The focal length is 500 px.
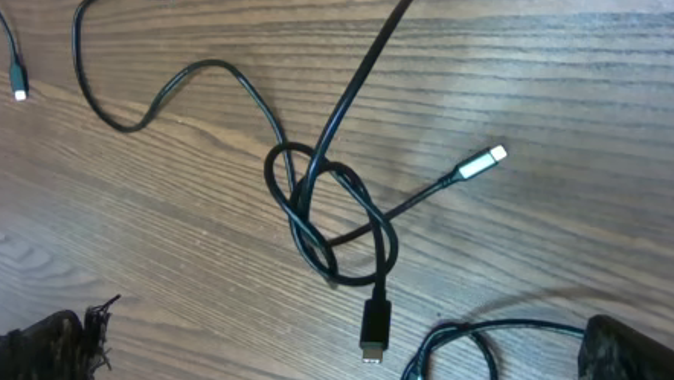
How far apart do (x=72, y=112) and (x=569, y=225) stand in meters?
0.401

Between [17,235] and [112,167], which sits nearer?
[112,167]

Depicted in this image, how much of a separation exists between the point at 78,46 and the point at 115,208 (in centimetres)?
14.0

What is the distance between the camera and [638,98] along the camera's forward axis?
24.6 cm

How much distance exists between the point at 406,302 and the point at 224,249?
14.4cm

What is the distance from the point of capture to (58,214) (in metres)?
0.457

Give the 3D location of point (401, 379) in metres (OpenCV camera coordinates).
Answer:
(0.042, 0.121, 0.325)

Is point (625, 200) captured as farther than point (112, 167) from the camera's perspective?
No

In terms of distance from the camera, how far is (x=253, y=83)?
0.343 metres

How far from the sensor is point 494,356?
303 millimetres

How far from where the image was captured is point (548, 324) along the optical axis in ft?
0.890

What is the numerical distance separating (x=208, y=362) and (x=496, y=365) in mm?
226

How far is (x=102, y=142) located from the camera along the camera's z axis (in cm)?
41.7

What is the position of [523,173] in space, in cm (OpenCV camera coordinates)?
(10.5, -1.0, 27.7)

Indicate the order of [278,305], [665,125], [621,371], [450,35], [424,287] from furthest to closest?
[278,305], [424,287], [450,35], [665,125], [621,371]

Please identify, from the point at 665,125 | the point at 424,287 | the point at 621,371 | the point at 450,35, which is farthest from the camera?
the point at 424,287

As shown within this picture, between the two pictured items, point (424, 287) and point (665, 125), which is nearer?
point (665, 125)

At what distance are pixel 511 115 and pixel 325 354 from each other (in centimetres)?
20.7

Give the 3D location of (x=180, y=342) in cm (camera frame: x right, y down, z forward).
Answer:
(-12.8, 12.5, 41.5)

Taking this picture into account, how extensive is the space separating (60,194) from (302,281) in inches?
10.04

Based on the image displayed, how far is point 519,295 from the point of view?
0.290 meters

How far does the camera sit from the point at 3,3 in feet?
1.464

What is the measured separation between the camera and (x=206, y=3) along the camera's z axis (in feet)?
1.145
